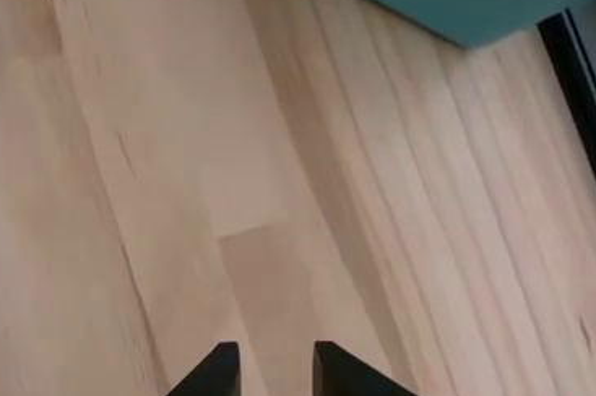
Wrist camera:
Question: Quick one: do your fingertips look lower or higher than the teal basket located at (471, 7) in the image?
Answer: lower

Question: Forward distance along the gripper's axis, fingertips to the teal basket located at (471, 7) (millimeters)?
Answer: about 274 mm

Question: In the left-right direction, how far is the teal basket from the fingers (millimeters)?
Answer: right by 141 mm

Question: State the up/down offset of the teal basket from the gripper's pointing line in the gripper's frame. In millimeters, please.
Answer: up by 95 mm

